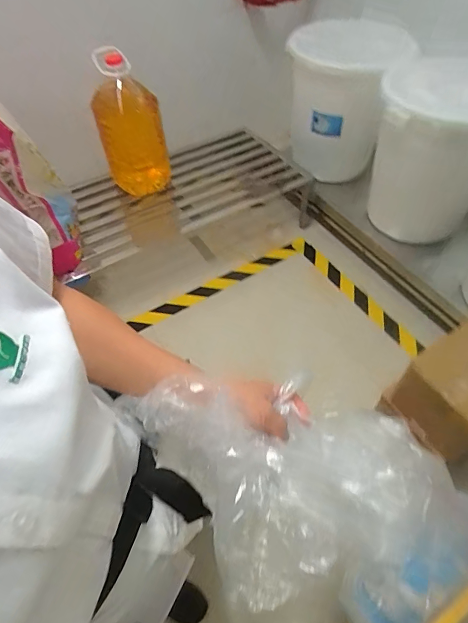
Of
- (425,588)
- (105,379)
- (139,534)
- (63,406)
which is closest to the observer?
(63,406)

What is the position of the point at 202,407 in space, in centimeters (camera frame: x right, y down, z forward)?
(-2.8, 8.6, 34.2)

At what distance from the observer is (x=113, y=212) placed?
5.943 feet

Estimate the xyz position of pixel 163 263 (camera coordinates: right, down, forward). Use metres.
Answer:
(-0.354, -0.242, 1.920)

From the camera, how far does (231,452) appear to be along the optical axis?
333 millimetres

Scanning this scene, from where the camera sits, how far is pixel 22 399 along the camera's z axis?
0.226 metres

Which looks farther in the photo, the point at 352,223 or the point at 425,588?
the point at 352,223

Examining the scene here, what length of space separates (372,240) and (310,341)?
0.553 metres

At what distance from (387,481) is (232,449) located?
13.3 centimetres

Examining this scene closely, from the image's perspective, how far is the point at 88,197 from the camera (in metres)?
1.823

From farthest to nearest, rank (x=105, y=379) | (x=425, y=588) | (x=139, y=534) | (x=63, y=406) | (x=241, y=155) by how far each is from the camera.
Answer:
(x=241, y=155) > (x=425, y=588) > (x=105, y=379) > (x=139, y=534) > (x=63, y=406)

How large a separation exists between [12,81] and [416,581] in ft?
7.189

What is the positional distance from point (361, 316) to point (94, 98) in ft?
4.721

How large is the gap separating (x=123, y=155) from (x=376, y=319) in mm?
1309

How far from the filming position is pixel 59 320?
0.885ft

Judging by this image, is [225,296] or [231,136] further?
[231,136]

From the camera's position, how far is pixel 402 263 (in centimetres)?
171.5

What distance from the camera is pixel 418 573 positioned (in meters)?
0.853

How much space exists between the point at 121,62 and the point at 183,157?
0.860 metres

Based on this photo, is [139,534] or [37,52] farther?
[37,52]

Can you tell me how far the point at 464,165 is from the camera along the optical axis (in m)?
1.252

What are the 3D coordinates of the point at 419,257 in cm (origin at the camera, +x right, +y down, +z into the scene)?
(79.9, -23.2, 163.7)

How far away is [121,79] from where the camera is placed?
57.51 inches
